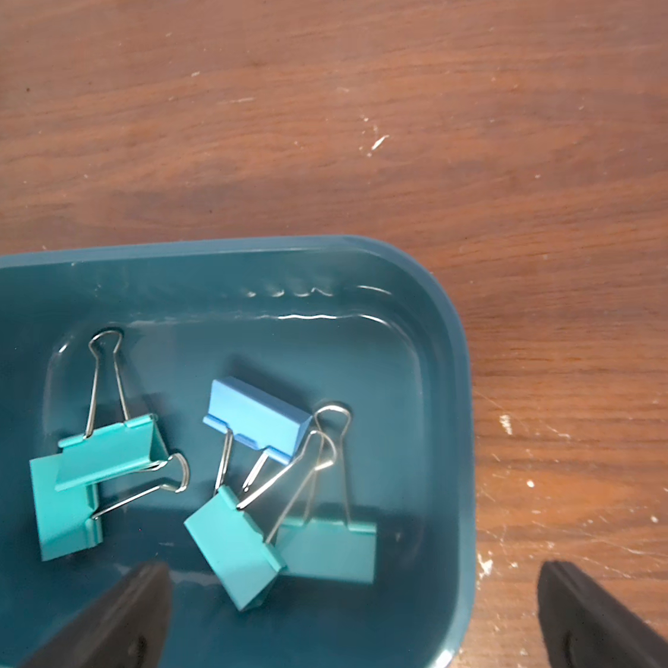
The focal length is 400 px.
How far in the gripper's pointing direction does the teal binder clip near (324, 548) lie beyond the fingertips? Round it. 8 cm
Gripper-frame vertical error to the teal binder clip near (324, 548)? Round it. 9 cm down
